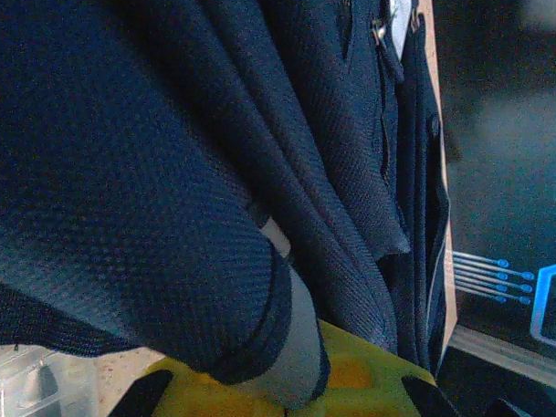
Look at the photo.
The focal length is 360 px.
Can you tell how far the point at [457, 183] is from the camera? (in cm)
56.4
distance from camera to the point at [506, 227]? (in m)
0.567
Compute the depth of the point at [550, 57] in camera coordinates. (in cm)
38.2
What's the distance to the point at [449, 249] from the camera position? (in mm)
674
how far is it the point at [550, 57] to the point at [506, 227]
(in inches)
11.0
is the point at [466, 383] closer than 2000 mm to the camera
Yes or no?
yes
